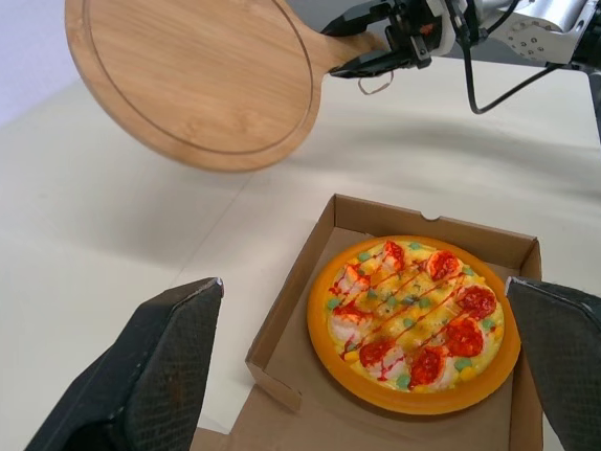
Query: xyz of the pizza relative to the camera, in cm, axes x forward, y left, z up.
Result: (31.3, -6.3, -5.1)
